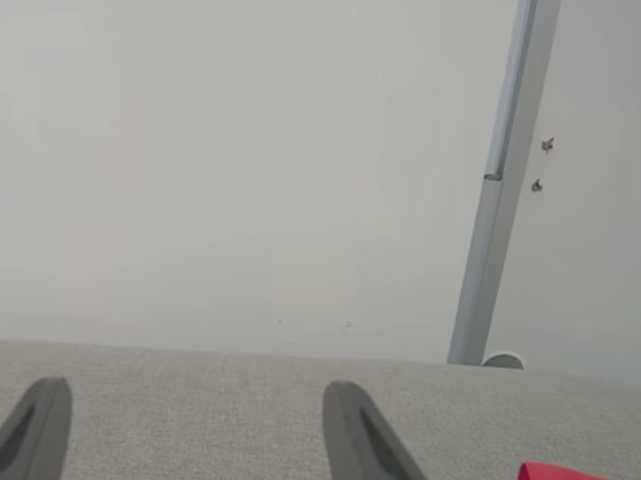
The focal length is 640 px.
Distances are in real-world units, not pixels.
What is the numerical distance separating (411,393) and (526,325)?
0.29 metres

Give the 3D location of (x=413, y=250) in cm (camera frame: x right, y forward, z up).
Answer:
(8.4, 62.7, -1.2)

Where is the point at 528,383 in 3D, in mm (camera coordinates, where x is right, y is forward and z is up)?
(140, 468, -100)

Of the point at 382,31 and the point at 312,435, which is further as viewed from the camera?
the point at 382,31

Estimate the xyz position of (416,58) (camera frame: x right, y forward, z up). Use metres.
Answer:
(0.077, 0.573, 0.149)

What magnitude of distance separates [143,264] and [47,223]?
0.10m

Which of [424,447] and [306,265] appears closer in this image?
[424,447]

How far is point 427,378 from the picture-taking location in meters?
0.45

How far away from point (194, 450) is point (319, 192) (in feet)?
1.03

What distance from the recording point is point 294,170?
0.59 m

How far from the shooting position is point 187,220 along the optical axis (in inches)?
23.16

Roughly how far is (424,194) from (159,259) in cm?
24.8

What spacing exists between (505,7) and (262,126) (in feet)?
0.71

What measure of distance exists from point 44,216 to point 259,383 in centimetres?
28.8

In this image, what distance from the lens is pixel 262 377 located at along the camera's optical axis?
1.380ft

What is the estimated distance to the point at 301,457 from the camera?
0.34 metres

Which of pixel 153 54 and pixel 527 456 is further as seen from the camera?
pixel 153 54

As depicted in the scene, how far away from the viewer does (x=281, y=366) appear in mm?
441

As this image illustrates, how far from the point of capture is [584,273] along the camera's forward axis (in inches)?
26.42

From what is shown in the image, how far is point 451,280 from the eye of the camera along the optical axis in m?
0.64

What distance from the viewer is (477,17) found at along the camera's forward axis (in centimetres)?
57.0
